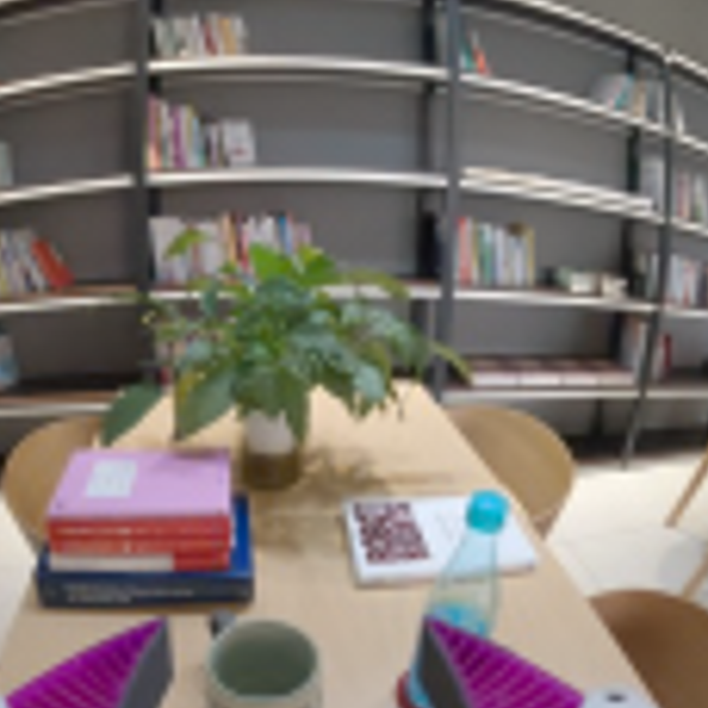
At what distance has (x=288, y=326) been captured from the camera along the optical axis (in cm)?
70.9

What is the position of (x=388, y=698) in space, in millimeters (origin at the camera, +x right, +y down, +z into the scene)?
(42, 327, 446)

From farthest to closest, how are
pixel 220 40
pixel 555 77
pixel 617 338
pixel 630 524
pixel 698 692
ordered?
1. pixel 617 338
2. pixel 555 77
3. pixel 630 524
4. pixel 220 40
5. pixel 698 692

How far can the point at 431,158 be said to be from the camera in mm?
2137

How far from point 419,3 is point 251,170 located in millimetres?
1102

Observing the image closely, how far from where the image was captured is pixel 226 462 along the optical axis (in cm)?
63.7

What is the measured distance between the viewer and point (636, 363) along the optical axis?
7.995 feet

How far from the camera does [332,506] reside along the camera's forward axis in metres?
0.77

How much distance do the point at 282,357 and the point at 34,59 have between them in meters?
2.01

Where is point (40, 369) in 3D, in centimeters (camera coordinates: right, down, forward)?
(-136.9, 4.0, 210.8)

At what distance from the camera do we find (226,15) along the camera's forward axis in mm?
1699

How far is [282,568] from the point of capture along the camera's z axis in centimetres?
62.9

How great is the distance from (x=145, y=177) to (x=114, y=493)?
145.9cm

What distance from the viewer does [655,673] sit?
0.57 m

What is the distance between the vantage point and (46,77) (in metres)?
1.50

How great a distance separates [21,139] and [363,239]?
149.5cm

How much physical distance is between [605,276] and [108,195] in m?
2.13

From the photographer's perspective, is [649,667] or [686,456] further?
[686,456]

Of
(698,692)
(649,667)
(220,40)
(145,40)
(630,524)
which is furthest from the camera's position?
(630,524)

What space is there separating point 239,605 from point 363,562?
6.33 inches

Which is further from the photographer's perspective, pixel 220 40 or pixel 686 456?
pixel 686 456

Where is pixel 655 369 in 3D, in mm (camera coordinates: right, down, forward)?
(1551, 36, 2469)

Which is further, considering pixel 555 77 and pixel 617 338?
pixel 617 338
